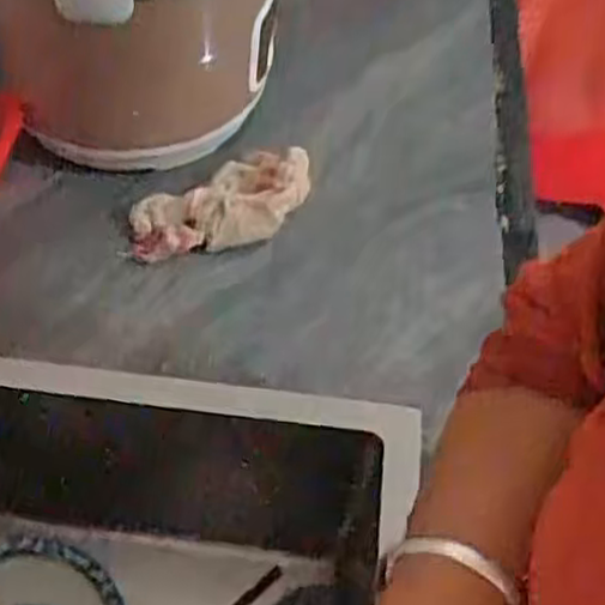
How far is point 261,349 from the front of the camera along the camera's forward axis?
64.0 centimetres

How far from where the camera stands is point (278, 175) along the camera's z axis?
0.703m

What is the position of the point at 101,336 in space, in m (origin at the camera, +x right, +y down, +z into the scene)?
(-0.145, 0.024, 0.638)

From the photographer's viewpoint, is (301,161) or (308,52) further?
(308,52)

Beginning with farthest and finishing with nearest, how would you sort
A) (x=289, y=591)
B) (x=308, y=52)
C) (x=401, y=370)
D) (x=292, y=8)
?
(x=308, y=52), (x=292, y=8), (x=289, y=591), (x=401, y=370)

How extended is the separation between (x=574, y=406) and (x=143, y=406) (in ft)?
1.062

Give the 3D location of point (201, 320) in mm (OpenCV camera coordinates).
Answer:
(-74, 13, 656)

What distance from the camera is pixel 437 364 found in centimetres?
62.3

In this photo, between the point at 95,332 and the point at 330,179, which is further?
the point at 330,179

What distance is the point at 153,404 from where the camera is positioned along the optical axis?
1.976 ft

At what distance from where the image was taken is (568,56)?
1156 mm

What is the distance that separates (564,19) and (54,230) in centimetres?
72.2

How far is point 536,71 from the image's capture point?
1.148 meters

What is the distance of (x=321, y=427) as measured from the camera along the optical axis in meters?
0.606

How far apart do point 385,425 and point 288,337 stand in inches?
3.79

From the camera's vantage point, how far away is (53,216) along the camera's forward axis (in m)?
0.658

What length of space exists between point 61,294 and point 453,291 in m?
0.284

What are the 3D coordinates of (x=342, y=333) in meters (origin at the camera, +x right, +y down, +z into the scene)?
(0.027, 0.022, 0.643)

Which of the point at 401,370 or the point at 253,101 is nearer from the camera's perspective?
the point at 401,370

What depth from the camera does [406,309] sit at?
64.9 cm

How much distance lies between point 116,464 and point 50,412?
0.225ft

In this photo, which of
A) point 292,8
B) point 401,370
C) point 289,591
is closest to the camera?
point 401,370

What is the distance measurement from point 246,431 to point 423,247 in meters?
0.197
